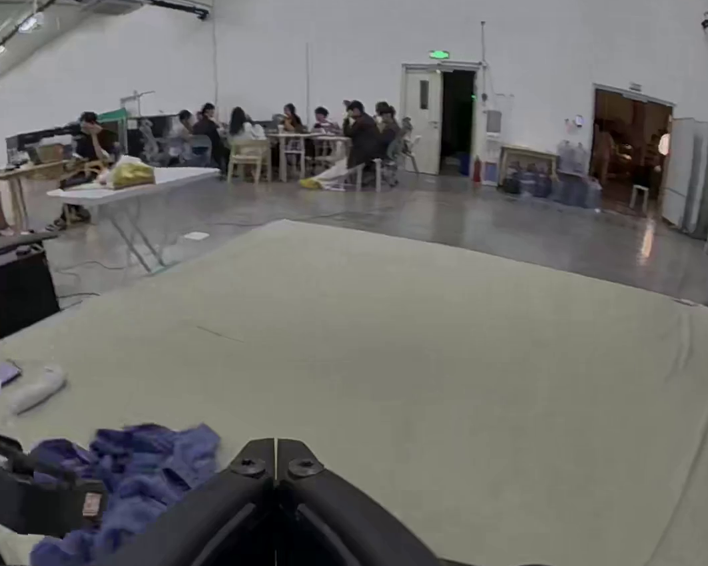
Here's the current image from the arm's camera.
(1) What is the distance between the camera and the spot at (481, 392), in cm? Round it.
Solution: 66 cm
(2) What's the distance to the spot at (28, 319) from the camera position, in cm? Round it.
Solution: 132 cm
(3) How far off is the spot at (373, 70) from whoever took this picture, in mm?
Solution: 6011 mm
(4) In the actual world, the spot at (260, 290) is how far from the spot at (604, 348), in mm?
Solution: 891 mm
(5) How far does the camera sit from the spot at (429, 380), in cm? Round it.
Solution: 69 cm
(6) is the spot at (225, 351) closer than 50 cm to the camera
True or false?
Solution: false
